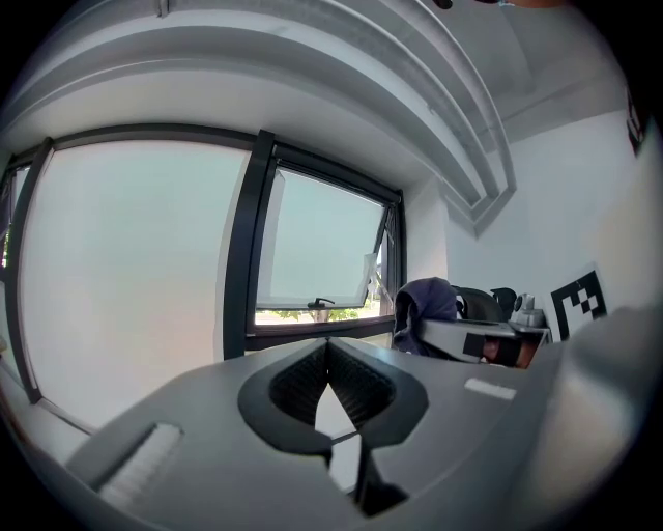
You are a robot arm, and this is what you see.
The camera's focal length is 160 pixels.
estimated depth of the spot at pixel <455, 191>: 104.9 centimeters
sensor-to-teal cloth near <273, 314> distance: not in this picture
viewer distance to the open tilted sash near <322, 245>: 93.7 centimeters
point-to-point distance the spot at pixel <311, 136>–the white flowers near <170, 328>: not in the image
